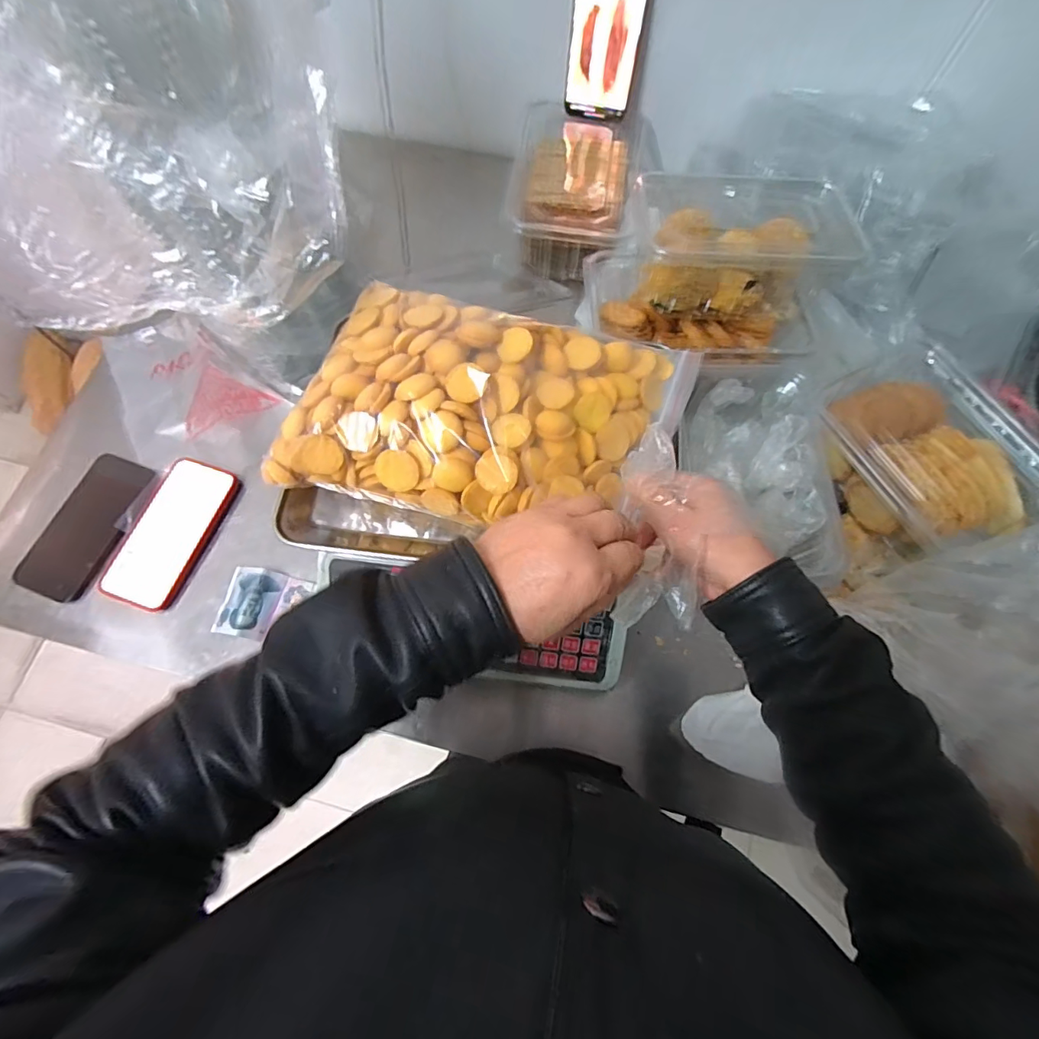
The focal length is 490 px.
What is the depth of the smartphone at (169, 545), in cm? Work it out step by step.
Edge pixels: (212, 466), (129, 605)
Actual size across the line of sight ≈ 17.5 cm
Apparent size = √((212 − 129)² + (605 − 466)²) = 162 px
Distance from the camera = focal length × actual size / apparent size = 490 × 17.5 / 162 = 52.9 cm
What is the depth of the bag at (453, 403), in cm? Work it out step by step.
Edge pixels: (323, 359), (674, 429)
Actual size across the line of sight ≈ 27.0 cm
Apparent size = √((674 − 323)² + (429 − 359)²) = 358 px
Distance from the camera = focal length × actual size / apparent size = 490 × 27.0 / 358 = 37.0 cm
